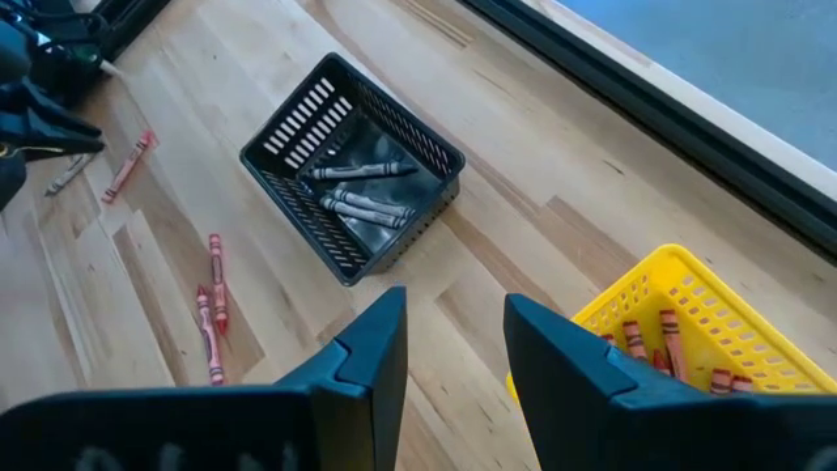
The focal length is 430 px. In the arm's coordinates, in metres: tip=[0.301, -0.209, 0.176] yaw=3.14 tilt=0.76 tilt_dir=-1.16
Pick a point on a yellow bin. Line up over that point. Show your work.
Yellow bin: at (734, 342)
Going straight down, the gripper lands at: (545, 350)
Gap right in the image ≈ 0.097 m
Gap up in the image ≈ 0.000 m
Image right, in the arm's axes = (cos(yaw), sin(yaw)) = (cos(3.14), sin(3.14)) = (-1.000, 0.002)
Image up, in the arm's axes = (-sin(yaw), cos(yaw)) = (-0.002, -1.000)
Move = gap right · image right + gap up · image up = 0.097 · (-1.000, 0.002) + 0.000 · (-0.002, -1.000) = (-0.097, 0.000) m
New position = tip + move = (0.301, -0.209) + (-0.097, 0.000) = (0.204, -0.209) m
Distance to move = √((-0.097)² + 0.000²) = 0.097 m
Lined up before moving (within 0.02 m)? 0.097 ≥ 0.02, so no
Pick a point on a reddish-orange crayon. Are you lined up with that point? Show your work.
Reddish-orange crayon: at (722, 377)
Going straight down, the gripper lands at: (545, 350)
Gap right in the image ≈ 0.093 m
Gap up in the image ≈ -0.017 m
Image right, in the arm's axes = (cos(yaw), sin(yaw)) = (cos(3.14), sin(3.14)) = (-1.000, 0.002)
Image up, in the arm's axes = (-sin(yaw), cos(yaw)) = (-0.002, -1.000)
Move = gap right · image right + gap up · image up = 0.093 · (-1.000, 0.002) + (-0.017) · (-0.002, -1.000) = (-0.093, 0.017) m
New position = tip + move = (0.301, -0.209) + (-0.093, 0.017) = (0.208, -0.192) m
Distance to move = √((-0.093)² + 0.017²) = 0.095 m
Lined up (within 0.02 m)? 0.095 ≥ 0.02, so no
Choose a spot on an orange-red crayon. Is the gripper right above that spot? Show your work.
Orange-red crayon: at (216, 253)
Going straight down, the gripper lands at: (545, 350)
Gap right in the image ≈ -0.282 m
Gap up in the image ≈ 0.090 m
Image right, in the arm's axes = (cos(yaw), sin(yaw)) = (cos(3.14), sin(3.14)) = (-1.000, 0.002)
Image up, in the arm's axes = (-sin(yaw), cos(yaw)) = (-0.002, -1.000)
Move = gap right · image right + gap up · image up = -0.282 · (-1.000, 0.002) + 0.090 · (-0.002, -1.000) = (0.282, -0.091) m
New position = tip + move = (0.301, -0.209) + (0.282, -0.091) = (0.583, -0.300) m
Distance to move = √(0.282² + (-0.091)²) = 0.296 m
Lined up (within 0.02 m)? 0.296 ≥ 0.02, so no
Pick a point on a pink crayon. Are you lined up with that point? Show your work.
Pink crayon: at (211, 344)
Going straight down, the gripper lands at: (545, 350)
Gap right in the image ≈ -0.274 m
Gap up in the image ≈ 0.009 m
Image right, in the arm's axes = (cos(yaw), sin(yaw)) = (cos(3.14), sin(3.14)) = (-1.000, 0.002)
Image up, in the arm's axes = (-sin(yaw), cos(yaw)) = (-0.002, -1.000)
Move = gap right · image right + gap up · image up = -0.274 · (-1.000, 0.002) + 0.009 · (-0.002, -1.000) = (0.274, -0.010) m
New position = tip + move = (0.301, -0.209) + (0.274, -0.010) = (0.575, -0.219) m
Distance to move = √(0.274² + (-0.010)²) = 0.274 m
Lined up (within 0.02 m)? 0.274 ≥ 0.02, so no
